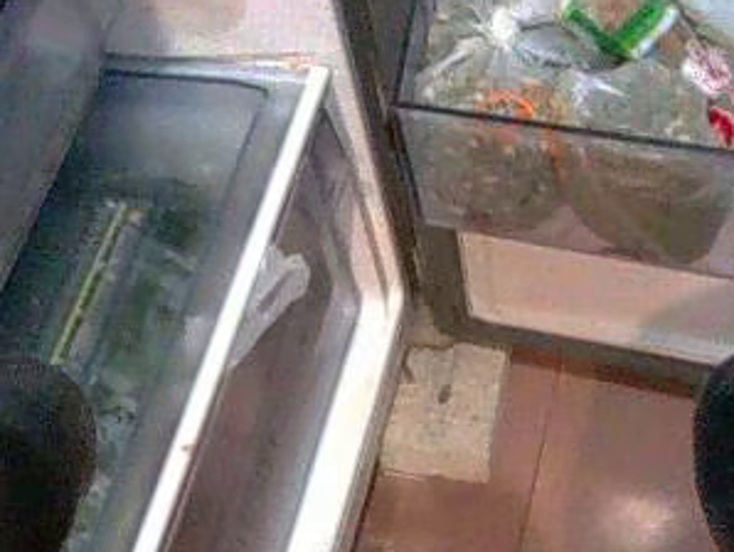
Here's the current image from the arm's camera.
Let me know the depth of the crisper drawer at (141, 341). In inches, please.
About 20.7in from the camera.
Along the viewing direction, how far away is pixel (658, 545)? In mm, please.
796mm or so.
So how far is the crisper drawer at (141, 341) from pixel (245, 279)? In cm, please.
Close to 6.4cm.
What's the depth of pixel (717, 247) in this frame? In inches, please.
About 16.8in from the camera.
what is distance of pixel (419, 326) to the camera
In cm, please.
I'd say 82.4cm.
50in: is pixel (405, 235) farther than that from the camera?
No.
